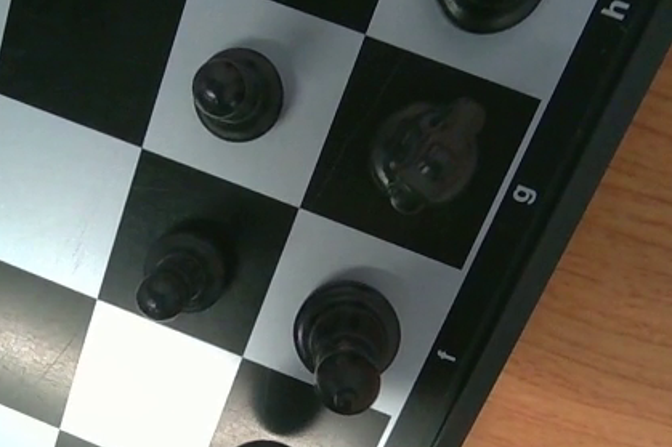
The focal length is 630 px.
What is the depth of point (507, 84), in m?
0.10
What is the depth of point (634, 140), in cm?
11.9
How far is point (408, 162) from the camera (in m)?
0.09
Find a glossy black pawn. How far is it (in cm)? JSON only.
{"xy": [236, 88], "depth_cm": 9.2}
